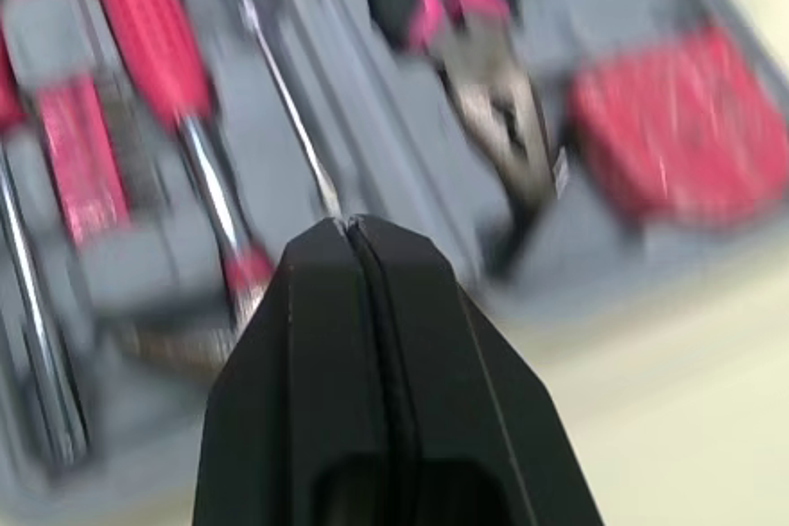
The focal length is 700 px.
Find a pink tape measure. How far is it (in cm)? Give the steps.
Location: (682, 135)
Edges: (590, 170), (773, 106)
Size in the image = √((773 - 590)² + (170 - 106)²) = 194 px
Physical size ≈ 5.4 cm
Depth = focal length × physical size / size in the image = 700 × 5.4 / 194 = 19.5 cm
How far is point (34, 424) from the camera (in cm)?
15.6
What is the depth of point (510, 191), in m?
0.188
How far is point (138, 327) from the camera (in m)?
0.170
